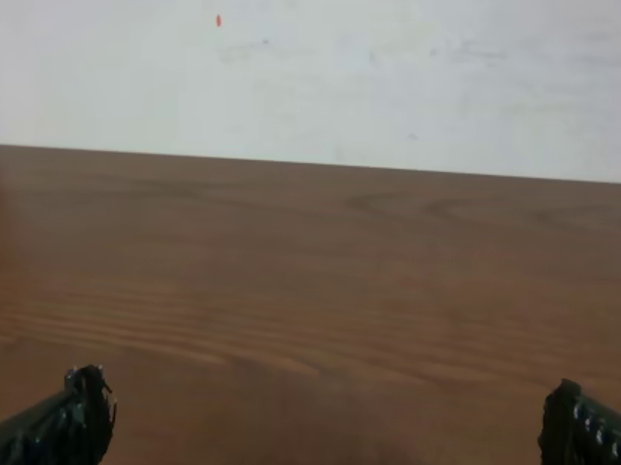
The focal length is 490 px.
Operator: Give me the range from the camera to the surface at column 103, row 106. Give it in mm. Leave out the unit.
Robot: 623
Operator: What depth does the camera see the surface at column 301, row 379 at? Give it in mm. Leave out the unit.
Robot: 315
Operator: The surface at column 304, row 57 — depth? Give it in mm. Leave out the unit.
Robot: 558
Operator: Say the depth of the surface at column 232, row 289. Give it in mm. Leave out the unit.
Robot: 398
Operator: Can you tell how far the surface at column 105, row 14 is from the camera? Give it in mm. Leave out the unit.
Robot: 567
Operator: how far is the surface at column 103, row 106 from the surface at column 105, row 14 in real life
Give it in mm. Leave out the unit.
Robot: 111
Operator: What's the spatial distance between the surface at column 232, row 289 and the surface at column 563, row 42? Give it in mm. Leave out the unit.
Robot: 430
